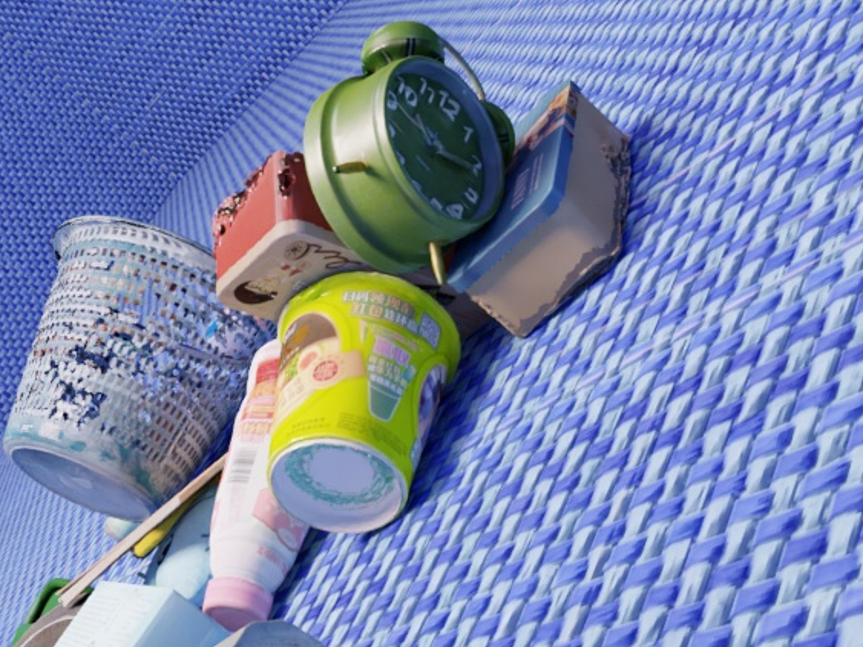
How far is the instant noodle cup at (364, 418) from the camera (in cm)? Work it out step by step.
Opposite edges: (364, 271), (364, 533)
Real span parallel to the image plane ≈ 15.1 cm
Apparent span = 533 − 271 = 262 px
Focal length ≈ 1410 px
Depth = focal length × real span / apparent span = 1410 × 15.1 / 262 = 81.3 cm
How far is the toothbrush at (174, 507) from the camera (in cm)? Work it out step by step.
Opposite edges: (261, 378), (110, 532)
Real span parallel to the image plane ≈ 20.2 cm
Apparent span = √((261 − 110)² + (532 − 378)²) = 216 px
Depth = focal length × real span / apparent span = 1410 × 20.2 / 216 = 131.9 cm
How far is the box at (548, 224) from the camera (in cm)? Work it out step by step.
Opposite edges: (607, 118), (498, 322)
Real span parallel to the image plane ≈ 13.6 cm
Apparent span = √((607 − 498)² + (322 − 118)²) = 231 px
Depth = focal length × real span / apparent span = 1410 × 13.6 / 231 = 83.0 cm
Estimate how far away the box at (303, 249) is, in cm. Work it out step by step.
Opposite edges: (266, 160), (468, 336)
Real span parallel to the image plane ≈ 16.5 cm
Apparent span = √((468 − 266)² + (336 − 160)²) = 268 px
Depth = focal length × real span / apparent span = 1410 × 16.5 / 268 = 86.8 cm
